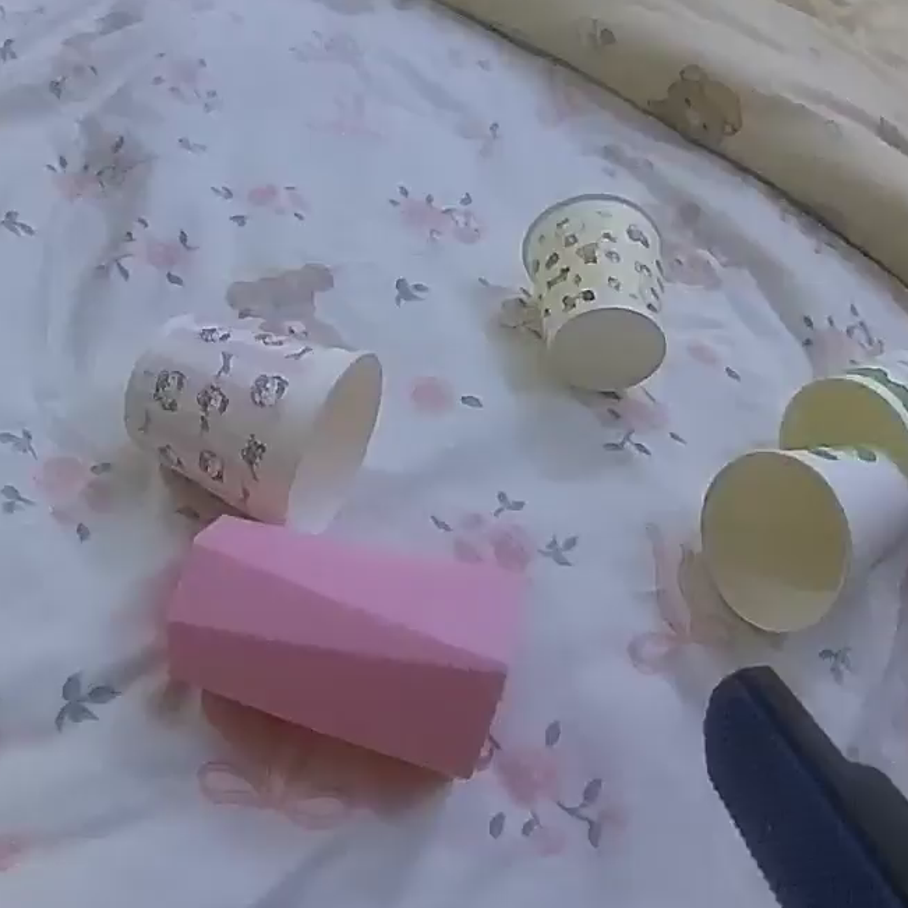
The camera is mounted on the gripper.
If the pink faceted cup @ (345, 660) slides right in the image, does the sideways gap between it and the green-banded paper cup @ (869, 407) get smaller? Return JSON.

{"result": "yes"}

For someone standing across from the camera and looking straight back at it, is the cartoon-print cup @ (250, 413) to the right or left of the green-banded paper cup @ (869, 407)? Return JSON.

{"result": "right"}

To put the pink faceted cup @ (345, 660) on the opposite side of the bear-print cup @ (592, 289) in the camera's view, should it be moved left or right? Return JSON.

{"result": "right"}

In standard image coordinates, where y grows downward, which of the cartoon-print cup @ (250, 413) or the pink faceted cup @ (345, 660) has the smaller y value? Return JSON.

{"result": "the cartoon-print cup"}

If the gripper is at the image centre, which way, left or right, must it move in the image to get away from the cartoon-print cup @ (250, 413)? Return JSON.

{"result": "right"}

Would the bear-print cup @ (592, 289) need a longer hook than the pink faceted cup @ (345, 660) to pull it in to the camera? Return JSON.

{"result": "yes"}

